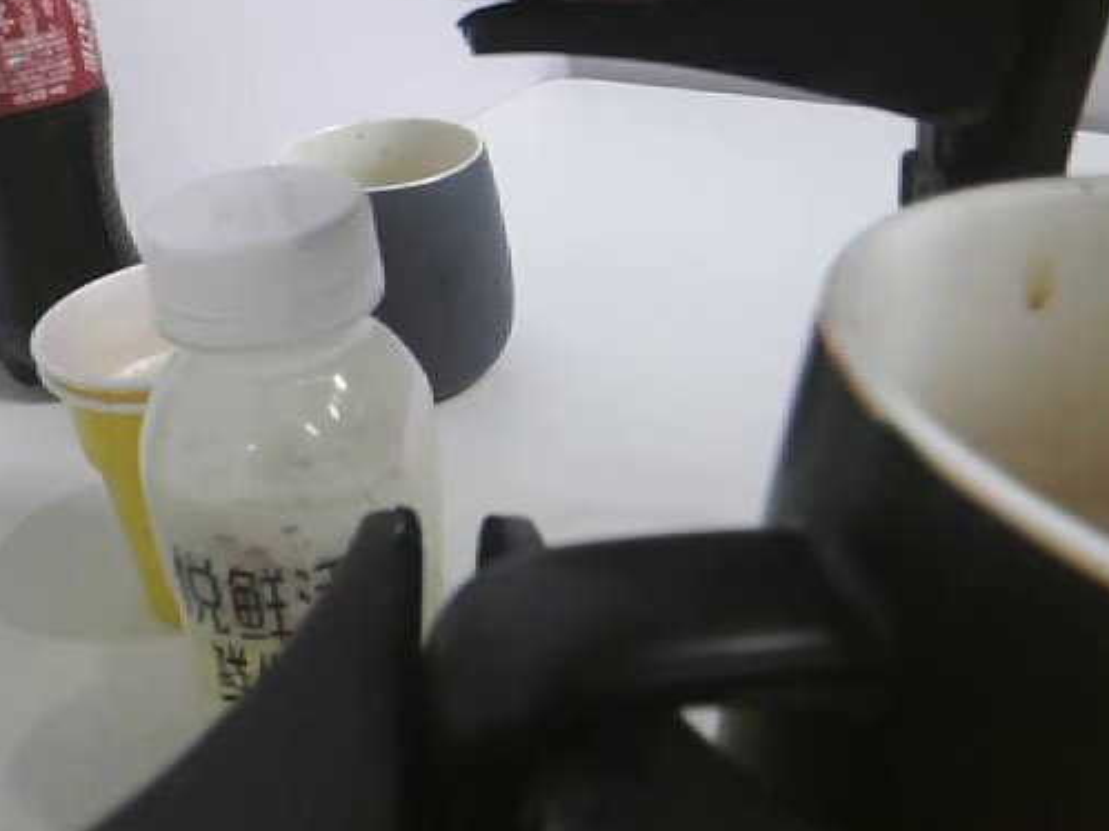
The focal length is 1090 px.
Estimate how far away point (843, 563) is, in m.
0.07
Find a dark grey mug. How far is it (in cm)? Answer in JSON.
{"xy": [412, 238], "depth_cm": 36.3}
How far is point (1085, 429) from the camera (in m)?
0.11
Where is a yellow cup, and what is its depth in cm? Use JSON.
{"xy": [123, 405], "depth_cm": 26.5}
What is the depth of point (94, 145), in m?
0.40
